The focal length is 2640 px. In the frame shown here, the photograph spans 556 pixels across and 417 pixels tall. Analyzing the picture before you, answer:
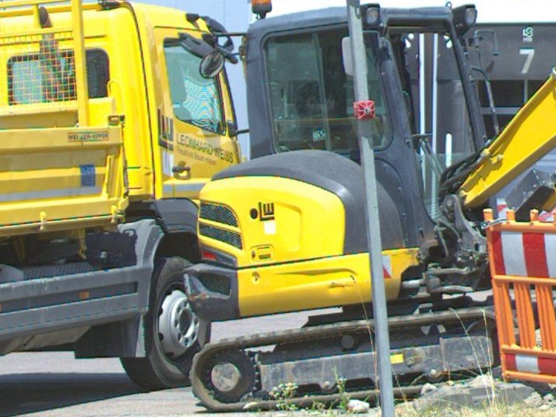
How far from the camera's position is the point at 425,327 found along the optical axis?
16053 mm

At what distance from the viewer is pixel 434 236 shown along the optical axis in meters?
16.2

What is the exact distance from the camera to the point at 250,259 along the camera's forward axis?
54.2 feet

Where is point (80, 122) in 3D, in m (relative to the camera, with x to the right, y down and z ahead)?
(-1.37, -0.59, 18.39)

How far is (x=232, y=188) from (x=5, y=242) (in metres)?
1.88

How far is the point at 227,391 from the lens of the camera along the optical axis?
647 inches

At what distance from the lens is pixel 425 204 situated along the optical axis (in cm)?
1636

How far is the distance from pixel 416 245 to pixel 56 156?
2.60 m

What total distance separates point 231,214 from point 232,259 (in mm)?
571

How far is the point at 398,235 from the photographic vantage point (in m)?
15.9

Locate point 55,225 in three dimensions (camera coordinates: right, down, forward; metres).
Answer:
(-1.44, 0.11, 17.12)

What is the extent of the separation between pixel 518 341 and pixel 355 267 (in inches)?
44.2

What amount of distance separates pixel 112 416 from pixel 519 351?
8.76 ft

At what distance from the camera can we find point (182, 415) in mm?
16285

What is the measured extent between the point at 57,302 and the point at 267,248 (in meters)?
1.54

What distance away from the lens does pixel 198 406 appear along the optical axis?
1695 cm

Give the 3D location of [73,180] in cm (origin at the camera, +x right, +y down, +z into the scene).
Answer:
(-134, -18, 1737)

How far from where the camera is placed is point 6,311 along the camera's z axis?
16.6 m
